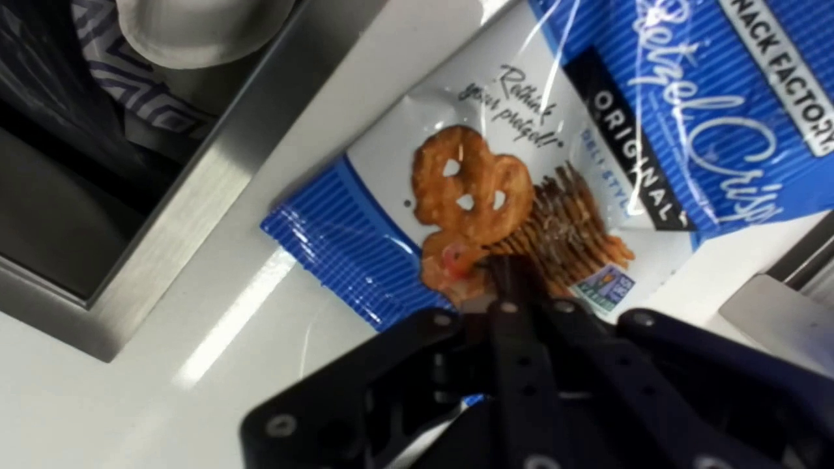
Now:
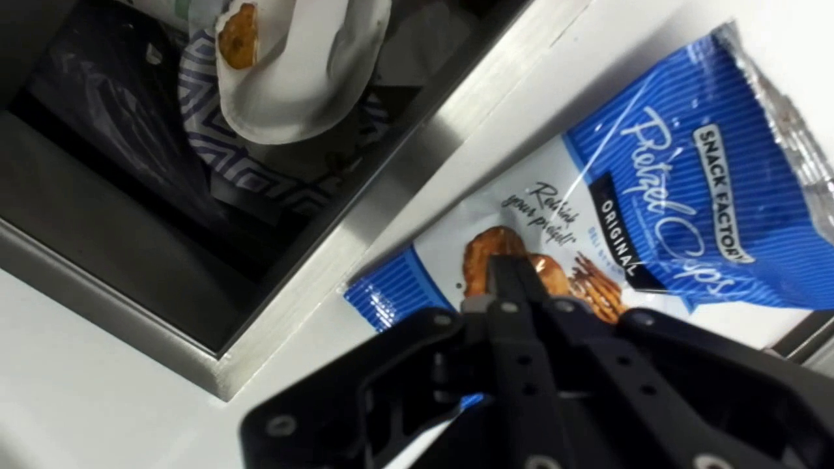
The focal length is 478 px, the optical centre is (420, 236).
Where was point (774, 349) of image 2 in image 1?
[769, 274]
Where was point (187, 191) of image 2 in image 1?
[94, 133]
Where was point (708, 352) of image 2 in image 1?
on the gripper
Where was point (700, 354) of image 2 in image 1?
on the gripper
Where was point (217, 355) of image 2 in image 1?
[87, 304]
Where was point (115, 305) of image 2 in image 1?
out of view
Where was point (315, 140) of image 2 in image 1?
[246, 73]
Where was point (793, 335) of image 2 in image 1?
[794, 253]
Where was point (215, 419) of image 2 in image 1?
[99, 384]
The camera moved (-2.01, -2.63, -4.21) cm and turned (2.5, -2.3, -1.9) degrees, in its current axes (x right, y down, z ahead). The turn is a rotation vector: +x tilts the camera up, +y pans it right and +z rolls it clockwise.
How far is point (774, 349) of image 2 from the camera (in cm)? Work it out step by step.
Same point in image 1: (769, 274)
Lens distortion: small
Without the rotation = (769, 274) rotated by (-2.5, 2.3, 1.9) degrees = (799, 309)
Parallax in y = 309 - 349 = -40 px
Pixels from centre = 309 - 236 = 73 px
Depth = (focal length * move down - pixels from centre * move ahead) / parallax = (478 * (-2.63) - 73 * (-4.21)) / (-40) = (-1257.14 - (-307.33)) / (-40) = -949.81 / (-40) = 23.7 cm
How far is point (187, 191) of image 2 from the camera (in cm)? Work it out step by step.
Same point in image 1: (94, 133)
Lens distortion: small
Without the rotation = (94, 133) rotated by (-2.5, 2.3, 1.9) degrees = (127, 147)
Parallax in x = 127 - 187 = -60 px
Pixels from centre = 127 - 420 = -293 px
Depth = (focal length * move right - pixels from centre * move ahead) / parallax = (478 * (-2.01) - (-293) * (-4.21)) / (-60) = (-960.78 - 1233.53) / (-60) = -2194.31 / (-60) = 36.6 cm
